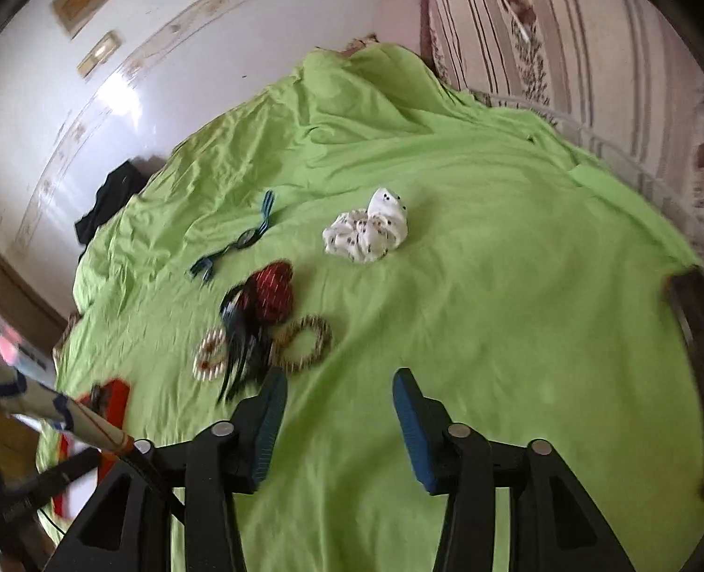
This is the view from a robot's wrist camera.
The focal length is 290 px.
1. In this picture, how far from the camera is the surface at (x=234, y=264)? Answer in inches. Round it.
16 in
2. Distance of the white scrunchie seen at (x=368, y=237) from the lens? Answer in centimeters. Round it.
26 cm
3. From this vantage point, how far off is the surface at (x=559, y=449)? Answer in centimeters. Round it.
11 cm
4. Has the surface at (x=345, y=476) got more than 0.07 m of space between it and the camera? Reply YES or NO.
YES
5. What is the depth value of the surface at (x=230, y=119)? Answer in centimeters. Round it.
48 cm
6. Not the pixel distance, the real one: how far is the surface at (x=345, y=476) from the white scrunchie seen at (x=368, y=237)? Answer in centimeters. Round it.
20 cm
